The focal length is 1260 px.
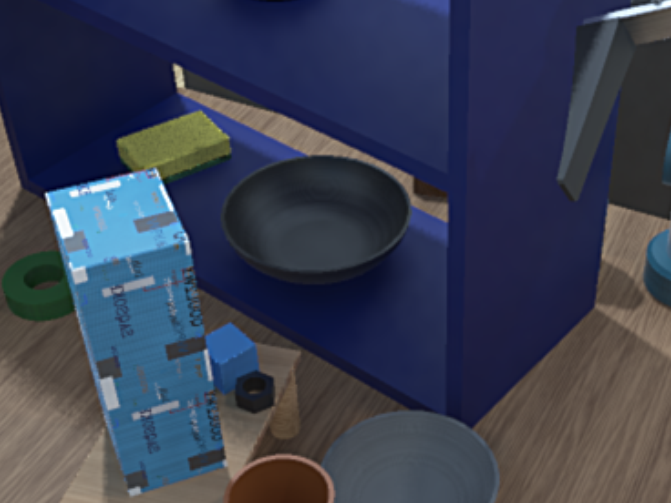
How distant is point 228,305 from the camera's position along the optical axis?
41.20 inches

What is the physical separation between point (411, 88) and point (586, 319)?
275 mm

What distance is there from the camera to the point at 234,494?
777 mm

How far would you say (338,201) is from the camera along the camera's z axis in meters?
1.108

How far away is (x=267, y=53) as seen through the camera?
0.895 m

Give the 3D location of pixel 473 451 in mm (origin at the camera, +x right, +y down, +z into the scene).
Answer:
(97, 142, 882)

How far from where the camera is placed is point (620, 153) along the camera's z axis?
1.385m

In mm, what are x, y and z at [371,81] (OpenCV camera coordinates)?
(25, -116, 863)

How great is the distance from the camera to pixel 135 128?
122.7 cm

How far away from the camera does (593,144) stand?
2.027ft

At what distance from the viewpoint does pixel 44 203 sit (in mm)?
1167

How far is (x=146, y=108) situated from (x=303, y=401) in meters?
0.415

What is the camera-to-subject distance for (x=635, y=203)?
141.4 centimetres

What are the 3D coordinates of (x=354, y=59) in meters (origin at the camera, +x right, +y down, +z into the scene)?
(0.014, -0.133, 0.885)
